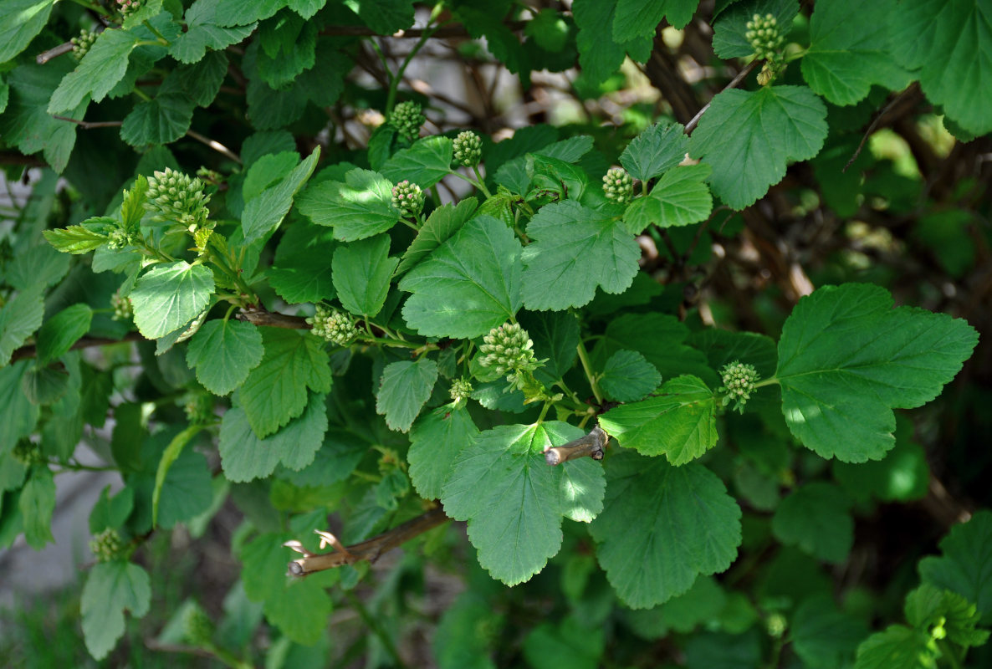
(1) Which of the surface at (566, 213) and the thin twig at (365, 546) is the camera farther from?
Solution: the thin twig at (365, 546)
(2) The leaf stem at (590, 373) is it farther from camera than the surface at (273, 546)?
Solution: no
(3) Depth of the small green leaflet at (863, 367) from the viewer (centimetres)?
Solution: 39.9 centimetres
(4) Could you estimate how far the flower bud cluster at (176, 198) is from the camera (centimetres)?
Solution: 39.3 centimetres
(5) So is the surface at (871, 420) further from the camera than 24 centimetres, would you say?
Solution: yes
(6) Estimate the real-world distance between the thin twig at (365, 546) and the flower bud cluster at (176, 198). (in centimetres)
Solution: 16.1 centimetres
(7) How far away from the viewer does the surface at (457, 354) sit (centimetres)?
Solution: 42.3 centimetres
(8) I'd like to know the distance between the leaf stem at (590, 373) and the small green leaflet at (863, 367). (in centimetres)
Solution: 9.5 centimetres
